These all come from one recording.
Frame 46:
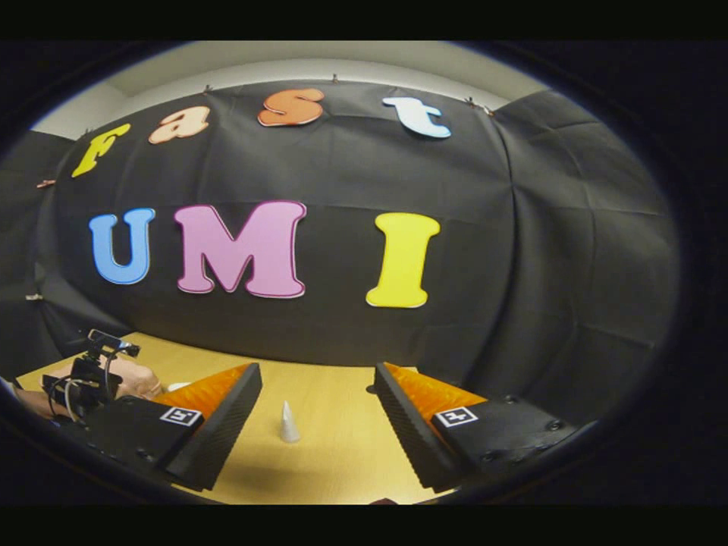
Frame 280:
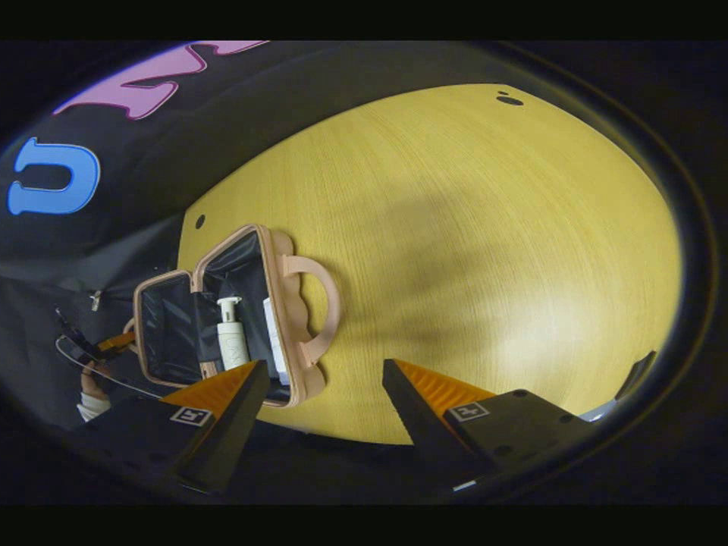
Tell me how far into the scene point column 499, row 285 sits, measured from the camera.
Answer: About 0.228 m
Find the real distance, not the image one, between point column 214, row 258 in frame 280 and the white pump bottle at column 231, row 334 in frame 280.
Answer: About 0.159 m
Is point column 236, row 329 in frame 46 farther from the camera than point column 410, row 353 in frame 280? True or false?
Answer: True
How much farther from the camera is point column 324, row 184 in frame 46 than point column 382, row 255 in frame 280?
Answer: 0.224 m
